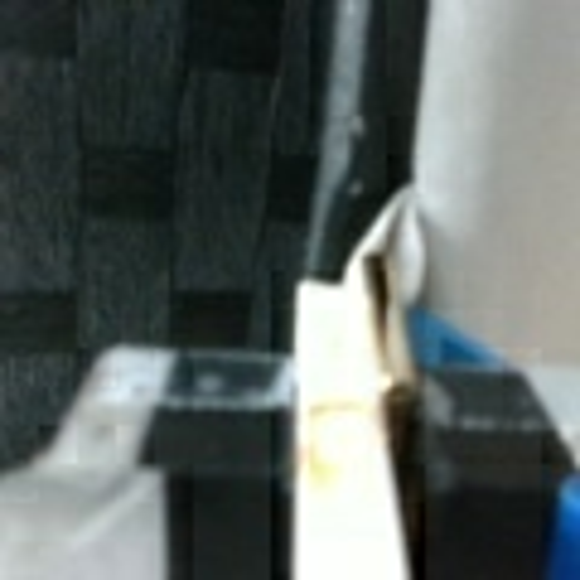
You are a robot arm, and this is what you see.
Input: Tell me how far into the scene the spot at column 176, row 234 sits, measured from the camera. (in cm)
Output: The depth is 30.0 centimetres.
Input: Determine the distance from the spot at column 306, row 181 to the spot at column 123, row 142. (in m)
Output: That's roughly 0.074 metres.
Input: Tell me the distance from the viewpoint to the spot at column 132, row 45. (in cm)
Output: Somewhere near 26.3 centimetres.
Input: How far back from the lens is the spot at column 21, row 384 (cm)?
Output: I'd estimate 31.3 centimetres.
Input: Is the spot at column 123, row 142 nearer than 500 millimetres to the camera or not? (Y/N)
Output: Y
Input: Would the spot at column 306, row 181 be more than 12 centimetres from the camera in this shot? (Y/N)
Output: Y
